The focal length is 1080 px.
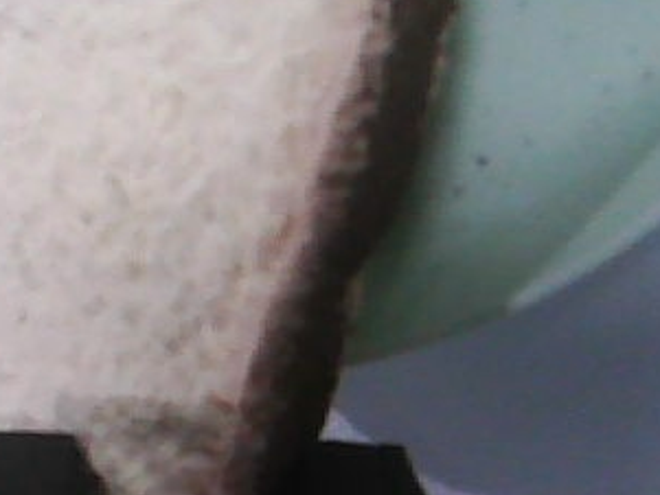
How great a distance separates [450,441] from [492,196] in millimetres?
37

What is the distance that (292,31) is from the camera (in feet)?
0.336

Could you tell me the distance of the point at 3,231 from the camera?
0.401 feet

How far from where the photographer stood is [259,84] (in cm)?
10.5

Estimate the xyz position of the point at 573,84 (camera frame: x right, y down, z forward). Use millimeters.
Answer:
(27, -18, 127)

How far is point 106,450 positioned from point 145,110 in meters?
0.036

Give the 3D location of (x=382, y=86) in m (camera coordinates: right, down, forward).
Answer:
(0.005, -0.014, 0.099)

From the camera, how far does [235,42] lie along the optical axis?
0.106 meters

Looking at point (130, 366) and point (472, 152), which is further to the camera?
point (472, 152)

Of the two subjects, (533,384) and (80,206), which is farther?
(533,384)

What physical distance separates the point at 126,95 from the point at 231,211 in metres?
0.019

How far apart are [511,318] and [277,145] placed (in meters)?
0.052

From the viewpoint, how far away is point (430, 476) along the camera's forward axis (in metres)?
0.154

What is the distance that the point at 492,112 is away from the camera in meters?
0.132

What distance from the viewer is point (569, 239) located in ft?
0.436

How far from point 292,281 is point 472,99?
42mm

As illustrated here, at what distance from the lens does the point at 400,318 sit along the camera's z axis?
0.469ft

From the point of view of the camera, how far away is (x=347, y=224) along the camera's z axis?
0.102m

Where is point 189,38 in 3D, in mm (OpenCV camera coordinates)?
(-14, -21, 110)
